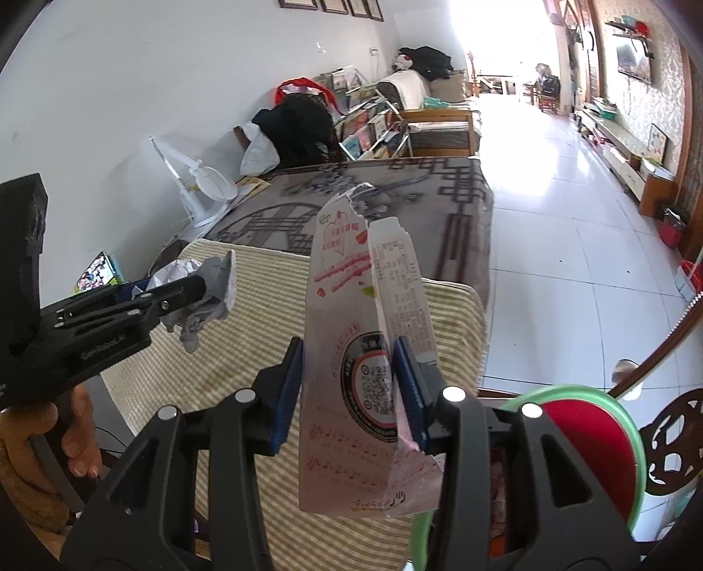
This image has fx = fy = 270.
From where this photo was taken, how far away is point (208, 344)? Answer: approximately 40.8 centimetres
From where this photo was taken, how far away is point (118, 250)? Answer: approximately 60.7 centimetres
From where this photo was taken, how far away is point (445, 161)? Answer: approximately 63.4 centimetres
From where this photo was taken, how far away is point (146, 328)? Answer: approximately 10.6 centimetres
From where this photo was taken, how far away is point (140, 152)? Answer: approximately 60.8 centimetres
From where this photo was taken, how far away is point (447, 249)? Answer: approximately 41.5 centimetres
